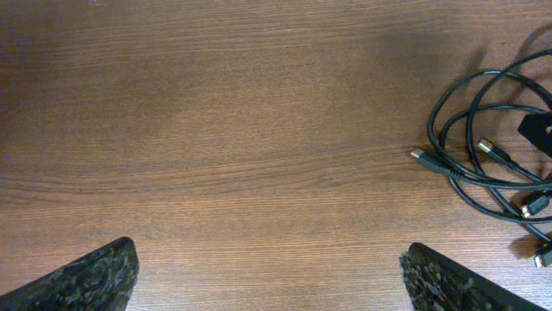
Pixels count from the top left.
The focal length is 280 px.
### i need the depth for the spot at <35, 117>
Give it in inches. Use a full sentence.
From the viewpoint of this photo, the spot at <35, 117> is 13.7 in away.

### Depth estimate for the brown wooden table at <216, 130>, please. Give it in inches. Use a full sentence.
In camera coordinates, the brown wooden table at <216, 130> has a depth of 12.8 in.

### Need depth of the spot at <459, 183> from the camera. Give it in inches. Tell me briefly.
The camera depth at the spot at <459, 183> is 11.5 in.

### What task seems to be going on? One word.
Unclear

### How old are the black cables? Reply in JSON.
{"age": null, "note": "can't tell from the photo"}

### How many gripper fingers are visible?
Two gripper fingers are visible.

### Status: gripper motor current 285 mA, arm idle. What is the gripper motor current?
The gripper motor current is 285 mA.

